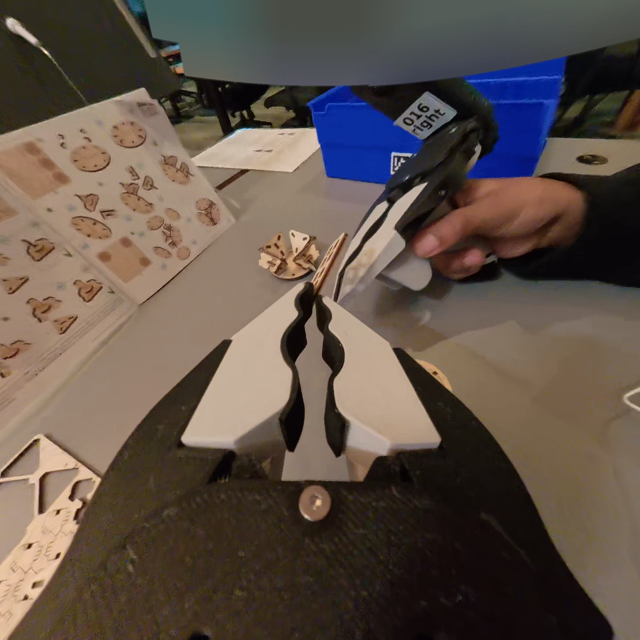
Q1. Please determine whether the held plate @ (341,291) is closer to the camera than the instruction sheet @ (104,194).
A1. yes

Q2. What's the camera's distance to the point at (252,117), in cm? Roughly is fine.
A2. 246 cm

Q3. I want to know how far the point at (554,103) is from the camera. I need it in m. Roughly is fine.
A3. 0.38 m

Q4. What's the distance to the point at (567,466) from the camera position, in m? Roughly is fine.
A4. 0.16 m

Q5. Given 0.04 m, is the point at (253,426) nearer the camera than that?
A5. no

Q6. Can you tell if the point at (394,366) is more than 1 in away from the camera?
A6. yes

